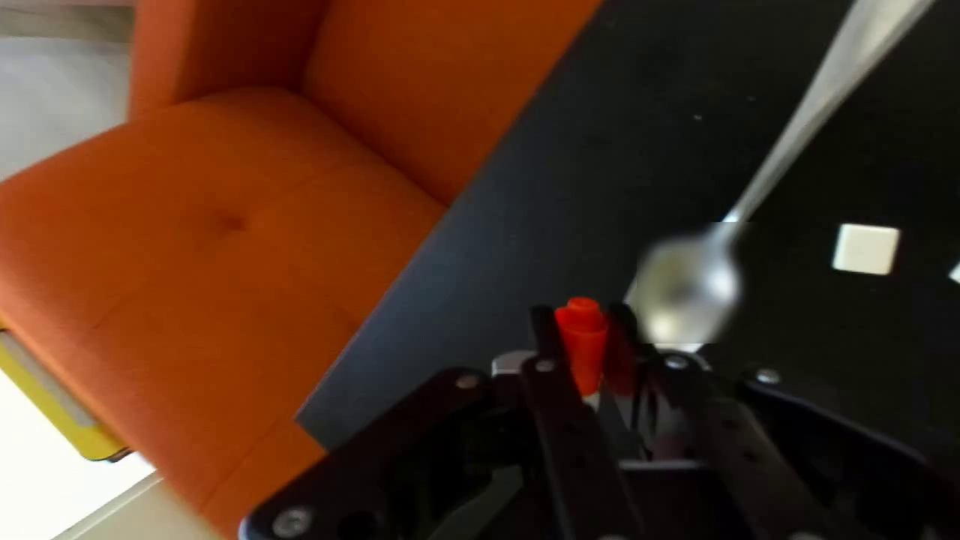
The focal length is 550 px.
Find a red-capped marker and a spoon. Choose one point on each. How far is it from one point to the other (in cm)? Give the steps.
Red-capped marker: at (581, 319), depth ~ 16.0 cm
Spoon: at (681, 298), depth ~ 24.9 cm
Gap in the image plane ~ 6.1 cm
Depth gap = 24.9 - 16.0 = 8.9 cm
Total distance = sqrt(gap in the image plane**2 + depth gap**2) = sqrt(6.1**2 + 8.9**2) = 10.8 cm
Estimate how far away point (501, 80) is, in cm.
67.9
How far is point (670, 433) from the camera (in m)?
0.109
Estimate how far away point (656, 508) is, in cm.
8.6
